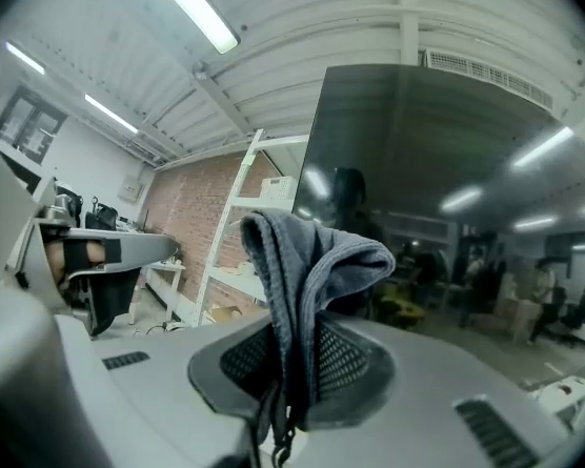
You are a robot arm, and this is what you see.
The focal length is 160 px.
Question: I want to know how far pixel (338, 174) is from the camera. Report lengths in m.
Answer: Looks like 0.25 m.

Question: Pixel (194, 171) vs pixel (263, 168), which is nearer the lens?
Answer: Pretty sure it's pixel (263, 168).

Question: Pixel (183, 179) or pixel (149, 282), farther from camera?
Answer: Pixel (183, 179) is the more distant one.

